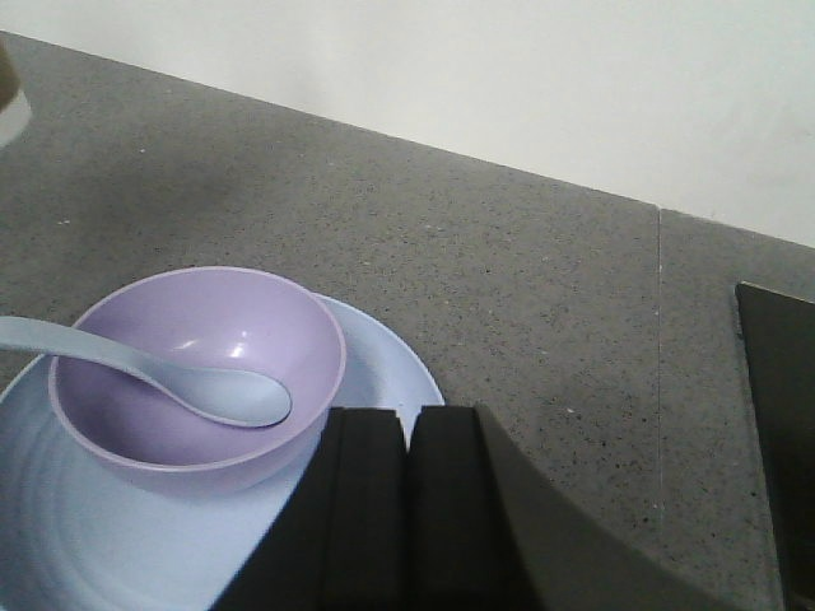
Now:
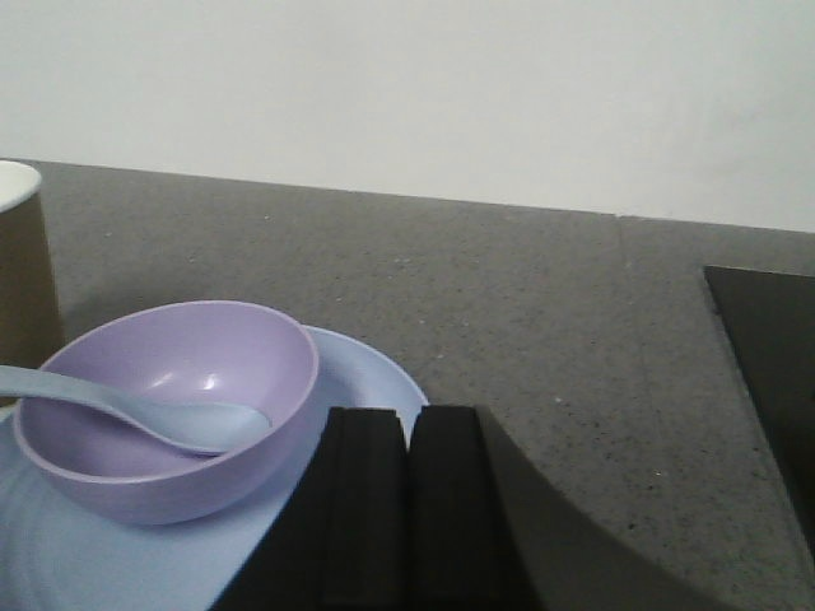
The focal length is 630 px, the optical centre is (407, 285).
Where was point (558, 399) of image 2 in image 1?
[570, 409]
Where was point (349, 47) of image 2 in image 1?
out of view
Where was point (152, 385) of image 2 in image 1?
[181, 346]
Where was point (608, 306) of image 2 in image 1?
[633, 312]
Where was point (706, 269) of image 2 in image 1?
[738, 286]
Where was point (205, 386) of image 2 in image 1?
[232, 353]
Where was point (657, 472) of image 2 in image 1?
[655, 504]
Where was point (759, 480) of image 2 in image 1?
[750, 527]
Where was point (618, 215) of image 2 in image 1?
[659, 207]
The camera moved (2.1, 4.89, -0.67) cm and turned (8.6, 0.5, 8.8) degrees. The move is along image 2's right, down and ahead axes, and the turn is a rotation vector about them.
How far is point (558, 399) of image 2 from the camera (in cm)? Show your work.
Match in image 1: (570, 409)
Lens distortion: small
With the camera's turn undone = (570, 409) rotated by (-8.6, -0.5, -8.8) degrees = (595, 483)
Disparity in y = 483 - 399 = 84 px
Pixels from centre = 483 - 285 = 198 px
Depth = (focal length * move down - pixels from centre * move ahead) / disparity = (630 * 4.89 - 198 * (-0.67)) / 84 = (3080.7 - (-132.66)) / 84 = 3213.36 / 84 = 38.3 cm
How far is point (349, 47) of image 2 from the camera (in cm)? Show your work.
Match in image 1: out of view, so can't triangulate
Estimated depth ~ 59.9 cm
